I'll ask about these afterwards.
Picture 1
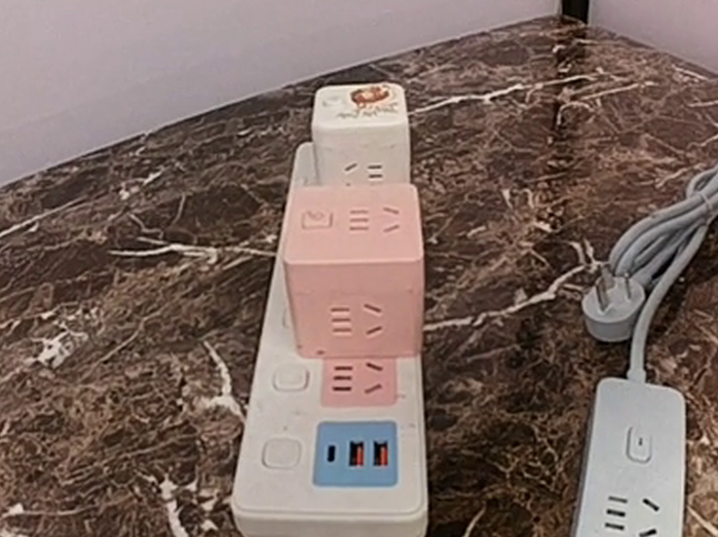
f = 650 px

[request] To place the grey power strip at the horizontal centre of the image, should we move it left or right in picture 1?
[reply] left
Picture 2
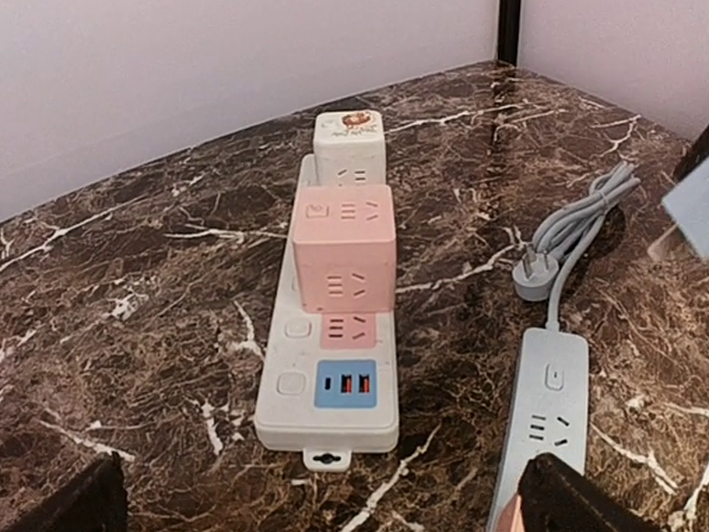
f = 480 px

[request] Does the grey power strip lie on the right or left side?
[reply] right
